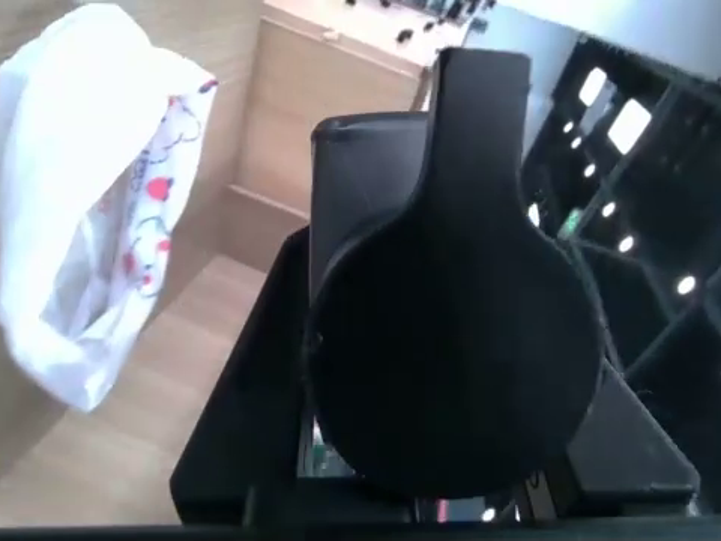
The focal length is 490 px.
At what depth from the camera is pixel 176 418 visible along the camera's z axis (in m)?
0.63

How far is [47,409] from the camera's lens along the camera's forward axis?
0.55m

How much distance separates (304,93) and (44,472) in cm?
60.6

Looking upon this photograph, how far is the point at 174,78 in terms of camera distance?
37.5cm

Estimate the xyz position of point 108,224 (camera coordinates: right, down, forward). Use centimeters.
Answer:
(-26.4, -4.9, 50.7)

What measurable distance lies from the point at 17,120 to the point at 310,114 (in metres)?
0.50

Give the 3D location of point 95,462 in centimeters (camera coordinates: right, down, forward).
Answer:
(-30.6, 22.1, 55.6)

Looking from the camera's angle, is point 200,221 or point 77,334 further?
point 200,221

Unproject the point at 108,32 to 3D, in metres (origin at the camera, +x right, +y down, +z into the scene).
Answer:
(-0.186, -0.176, 0.353)

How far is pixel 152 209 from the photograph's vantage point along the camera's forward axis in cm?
50.9

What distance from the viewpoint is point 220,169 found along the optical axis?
0.77 meters

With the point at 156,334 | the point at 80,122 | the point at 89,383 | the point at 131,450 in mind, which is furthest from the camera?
the point at 156,334

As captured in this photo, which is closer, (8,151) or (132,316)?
(8,151)

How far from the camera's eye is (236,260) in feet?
2.95

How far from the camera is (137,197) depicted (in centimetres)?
49.2

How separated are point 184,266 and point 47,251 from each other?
0.42 metres

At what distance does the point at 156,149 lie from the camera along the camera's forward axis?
462 millimetres

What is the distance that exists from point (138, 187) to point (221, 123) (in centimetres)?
26.1

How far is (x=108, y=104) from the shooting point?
322 mm

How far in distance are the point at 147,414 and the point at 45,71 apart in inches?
17.57

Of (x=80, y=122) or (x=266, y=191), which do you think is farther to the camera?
(x=266, y=191)

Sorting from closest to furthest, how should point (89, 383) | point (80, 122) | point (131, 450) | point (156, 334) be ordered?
point (80, 122) → point (89, 383) → point (131, 450) → point (156, 334)

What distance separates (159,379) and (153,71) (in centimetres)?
44.6
